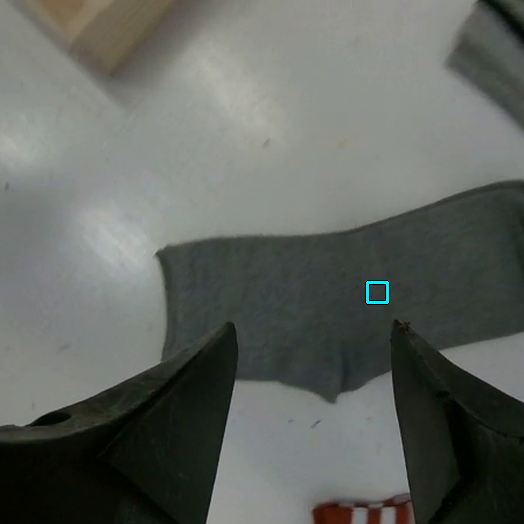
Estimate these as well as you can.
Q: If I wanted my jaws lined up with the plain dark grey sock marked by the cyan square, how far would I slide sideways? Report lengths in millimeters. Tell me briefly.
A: Around 34mm right.
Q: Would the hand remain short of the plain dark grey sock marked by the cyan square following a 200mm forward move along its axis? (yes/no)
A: No
